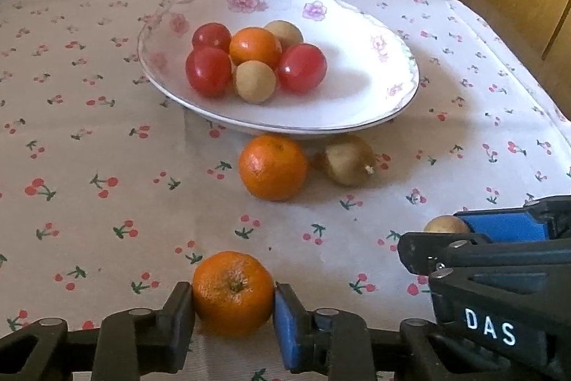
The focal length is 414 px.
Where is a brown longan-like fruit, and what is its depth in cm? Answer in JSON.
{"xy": [348, 159], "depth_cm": 20.9}
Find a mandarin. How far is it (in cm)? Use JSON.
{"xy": [273, 166], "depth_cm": 19.8}
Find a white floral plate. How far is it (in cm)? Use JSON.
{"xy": [348, 103], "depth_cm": 26.1}
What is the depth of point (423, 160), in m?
0.242
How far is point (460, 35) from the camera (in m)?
0.358
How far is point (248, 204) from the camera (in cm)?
21.3
